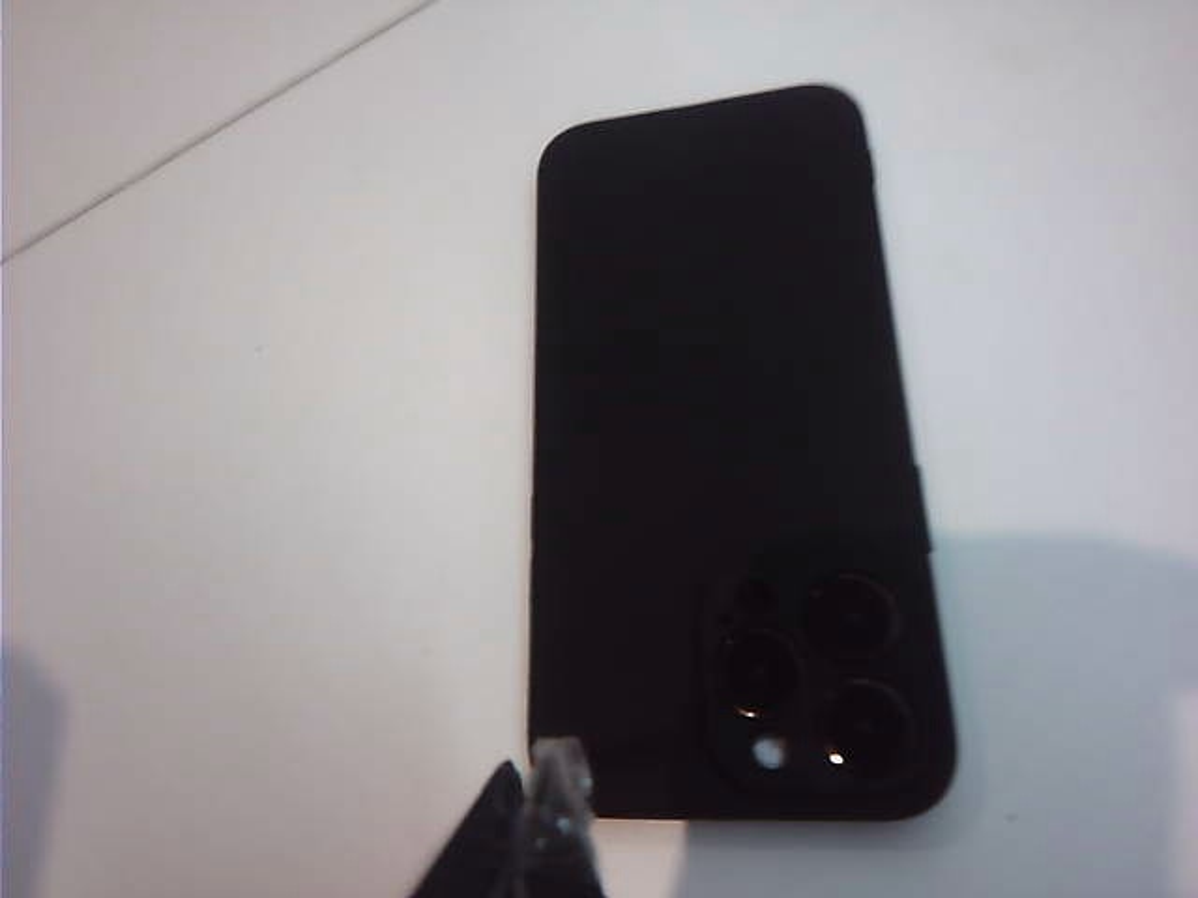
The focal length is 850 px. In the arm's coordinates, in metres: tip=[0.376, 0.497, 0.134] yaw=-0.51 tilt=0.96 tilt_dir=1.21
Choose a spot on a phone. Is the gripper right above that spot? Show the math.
Phone: at (738, 655)
Spot straight below the gripper: (644, 790)
Gap right in the picture ~ 0.019 m
Gap up in the picture ~ 0.023 m
Picture right, in the arm's axes = (cos(yaw), sin(yaw)) = (cos(-0.51), sin(-0.51)) = (0.873, -0.488)
Picture up, in the arm's axes = (-sin(yaw), cos(yaw)) = (0.488, 0.873)
Move = gap right * picture right + gap up * picture up = 0.019 * (0.873, -0.488) + 0.023 * (0.488, 0.873) = (0.028, 0.011) m
Target = tip + move = (0.376, 0.497) + (0.028, 0.011) = (0.404, 0.508) m
Length of the move = sqrt(0.028**2 + 0.011**2) = 0.030 m
Lined up (within 0.02 m)? 0.030 >= 0.02, so no
